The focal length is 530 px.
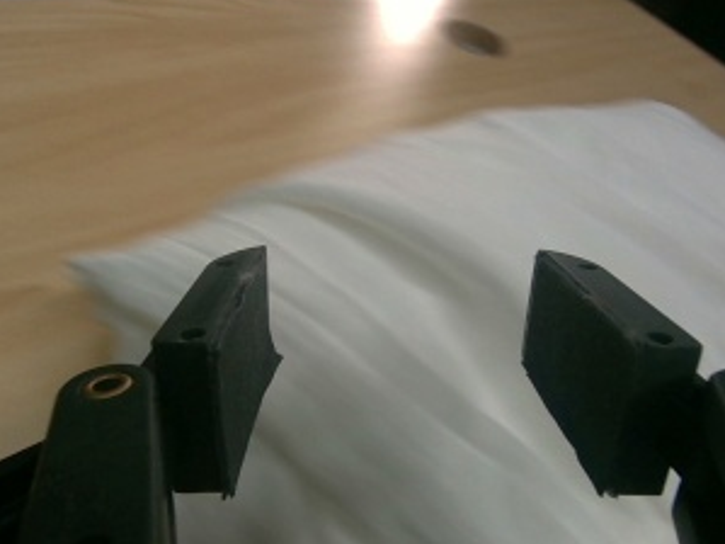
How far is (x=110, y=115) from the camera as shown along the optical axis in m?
0.24

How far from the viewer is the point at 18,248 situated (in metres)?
0.19

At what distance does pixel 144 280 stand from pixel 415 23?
0.945ft

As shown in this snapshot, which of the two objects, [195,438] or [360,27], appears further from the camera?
[360,27]

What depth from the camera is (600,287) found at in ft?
0.29

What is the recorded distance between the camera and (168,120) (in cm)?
25.0

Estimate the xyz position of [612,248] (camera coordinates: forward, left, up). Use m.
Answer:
(0.262, -0.123, 0.011)

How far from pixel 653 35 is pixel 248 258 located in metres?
0.52

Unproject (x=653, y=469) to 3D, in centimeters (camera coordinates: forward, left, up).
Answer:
(7.6, -4.2, -2.9)

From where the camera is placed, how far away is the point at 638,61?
431mm

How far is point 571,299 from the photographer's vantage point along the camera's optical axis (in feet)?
0.29

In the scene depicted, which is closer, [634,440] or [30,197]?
[634,440]

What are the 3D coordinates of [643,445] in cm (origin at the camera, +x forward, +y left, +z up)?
(7.5, -4.0, -2.5)

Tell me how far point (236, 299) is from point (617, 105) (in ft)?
1.18

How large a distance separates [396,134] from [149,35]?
0.15m

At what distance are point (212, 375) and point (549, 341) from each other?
60 millimetres

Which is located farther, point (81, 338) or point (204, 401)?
point (81, 338)

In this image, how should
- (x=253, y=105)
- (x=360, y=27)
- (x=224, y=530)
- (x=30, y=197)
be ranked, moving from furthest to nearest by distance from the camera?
(x=360, y=27) > (x=253, y=105) > (x=30, y=197) > (x=224, y=530)

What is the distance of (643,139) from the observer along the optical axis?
1.107ft

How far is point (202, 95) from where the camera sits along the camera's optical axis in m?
0.27

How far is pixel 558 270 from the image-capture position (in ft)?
0.32

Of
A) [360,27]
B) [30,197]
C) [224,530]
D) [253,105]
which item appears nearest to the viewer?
[224,530]

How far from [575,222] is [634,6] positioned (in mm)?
376
